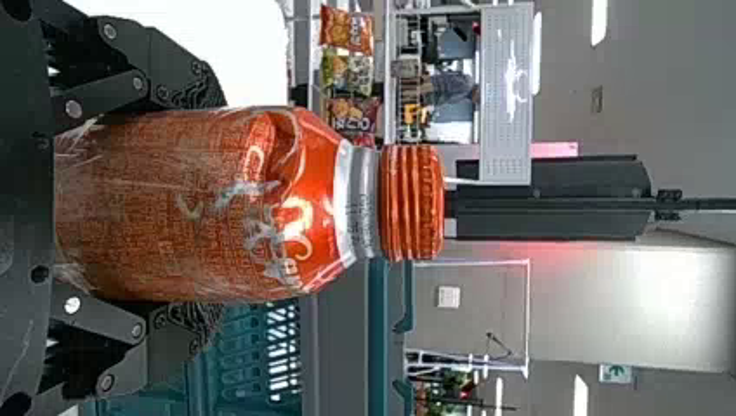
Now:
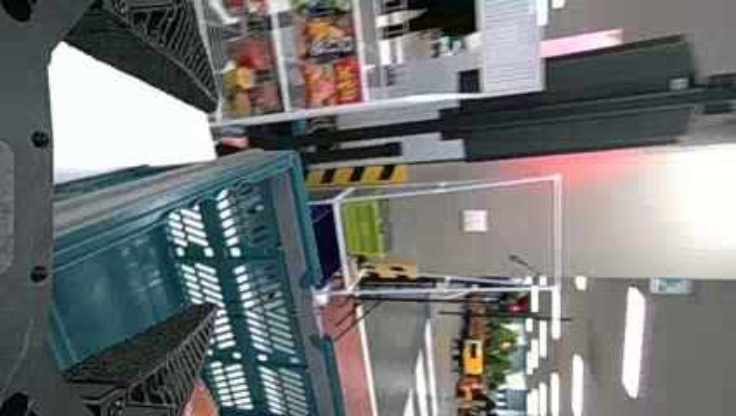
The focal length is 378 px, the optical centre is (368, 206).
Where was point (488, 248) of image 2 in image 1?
[458, 326]
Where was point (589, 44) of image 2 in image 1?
[559, 151]
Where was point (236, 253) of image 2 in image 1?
hidden
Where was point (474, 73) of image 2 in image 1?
[474, 163]
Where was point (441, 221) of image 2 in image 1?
[417, 294]
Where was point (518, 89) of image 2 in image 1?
[508, 181]
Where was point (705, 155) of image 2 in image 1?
[646, 254]
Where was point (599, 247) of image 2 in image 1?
[561, 330]
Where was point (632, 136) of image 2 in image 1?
[600, 231]
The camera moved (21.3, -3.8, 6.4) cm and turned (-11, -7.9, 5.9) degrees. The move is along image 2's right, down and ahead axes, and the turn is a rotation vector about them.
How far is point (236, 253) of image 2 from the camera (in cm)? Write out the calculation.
In image 1: hidden, so can't triangulate
Estimated depth ≈ 52.2 cm
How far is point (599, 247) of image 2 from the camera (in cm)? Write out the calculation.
In image 1: (561, 330)
Lens distortion: small
With the camera's turn undone = (561, 330) rotated by (11, 7.9, -5.9) degrees = (631, 237)
Shift in x = 631 − 599 = 32 px
Pixels from centre = 631 − 368 = 263 px
Depth = (focal length × move right − pixels from centre × move ahead) ÷ shift = (378 × 21.3 − 263 × 6.4) ÷ 32 = (8051.4 − 1683.2) ÷ 32 = 6368.2 ÷ 32 = 199.0 cm
